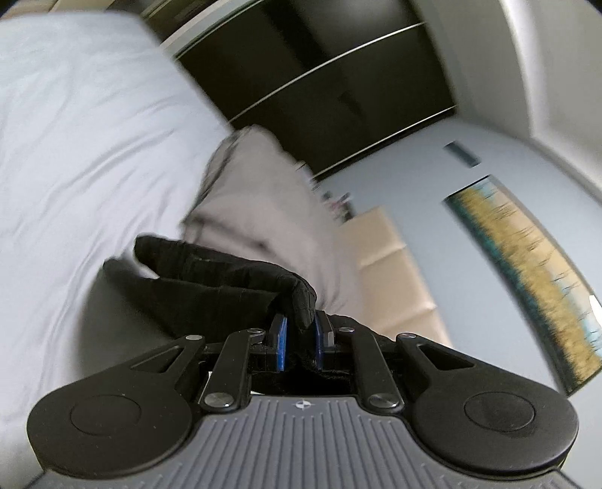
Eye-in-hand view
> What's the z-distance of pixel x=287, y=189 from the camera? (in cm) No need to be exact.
Around 104 cm
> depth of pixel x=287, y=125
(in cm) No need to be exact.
Around 230 cm
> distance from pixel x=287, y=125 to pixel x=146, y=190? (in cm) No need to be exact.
Around 196 cm
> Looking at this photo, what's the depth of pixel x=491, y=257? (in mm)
Around 1302 mm
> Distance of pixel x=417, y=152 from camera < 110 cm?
No
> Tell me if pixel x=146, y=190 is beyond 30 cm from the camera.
Yes
